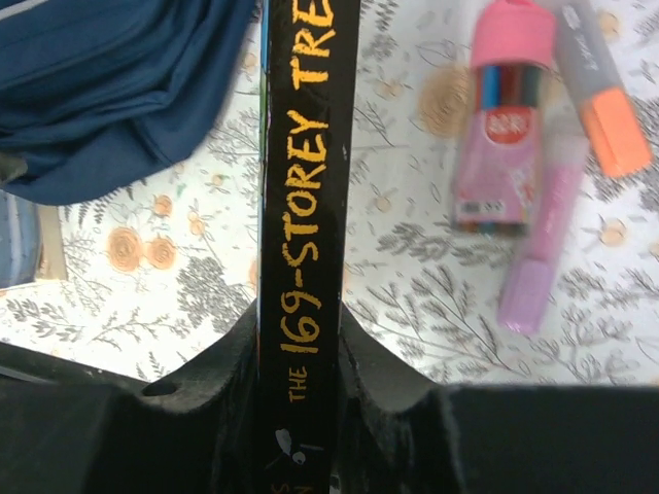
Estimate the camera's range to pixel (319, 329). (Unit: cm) 9.1 cm
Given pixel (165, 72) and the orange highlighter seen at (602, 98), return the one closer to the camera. The orange highlighter seen at (602, 98)
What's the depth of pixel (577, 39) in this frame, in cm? 25.6 cm
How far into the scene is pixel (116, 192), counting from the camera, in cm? 37.9 cm
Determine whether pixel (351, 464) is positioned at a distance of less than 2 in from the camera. No
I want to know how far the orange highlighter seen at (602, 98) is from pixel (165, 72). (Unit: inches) 10.6 in
